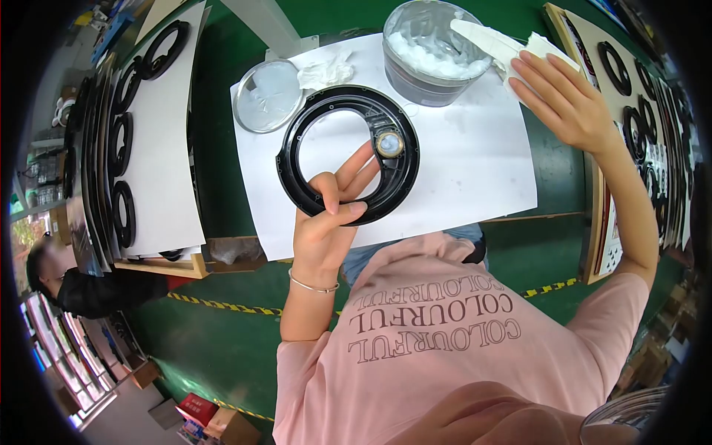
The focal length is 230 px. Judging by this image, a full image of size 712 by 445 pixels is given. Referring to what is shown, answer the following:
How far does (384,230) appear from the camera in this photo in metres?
0.34

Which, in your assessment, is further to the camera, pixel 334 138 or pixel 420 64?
pixel 334 138

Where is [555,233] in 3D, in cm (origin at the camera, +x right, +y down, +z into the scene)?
(120.1, 6.7, 102.7)

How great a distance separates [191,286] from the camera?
127.7 cm

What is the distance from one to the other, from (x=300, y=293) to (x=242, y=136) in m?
0.27

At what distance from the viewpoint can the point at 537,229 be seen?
3.499 feet

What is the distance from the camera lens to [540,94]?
13.8 centimetres

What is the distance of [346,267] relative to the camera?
524 millimetres

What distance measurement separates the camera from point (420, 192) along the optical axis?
1.043ft

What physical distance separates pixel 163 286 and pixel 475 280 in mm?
1296

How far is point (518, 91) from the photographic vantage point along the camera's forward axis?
161mm

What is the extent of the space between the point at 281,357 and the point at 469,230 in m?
0.44

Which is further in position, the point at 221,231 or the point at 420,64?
the point at 221,231

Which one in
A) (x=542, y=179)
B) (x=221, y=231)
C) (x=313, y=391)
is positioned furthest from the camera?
(x=221, y=231)

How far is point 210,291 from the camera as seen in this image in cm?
127.0

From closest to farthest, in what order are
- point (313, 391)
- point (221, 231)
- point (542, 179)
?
point (313, 391) → point (542, 179) → point (221, 231)

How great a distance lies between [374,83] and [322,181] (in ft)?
0.63

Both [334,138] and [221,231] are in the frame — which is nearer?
[334,138]

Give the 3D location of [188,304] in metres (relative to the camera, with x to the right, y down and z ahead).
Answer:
(-1.381, 0.658, 1.349)

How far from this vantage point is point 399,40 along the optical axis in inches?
7.52

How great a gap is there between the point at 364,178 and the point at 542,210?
1.042 ft

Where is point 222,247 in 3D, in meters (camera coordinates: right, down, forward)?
(-0.613, 0.113, 0.871)

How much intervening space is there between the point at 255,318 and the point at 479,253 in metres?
1.38
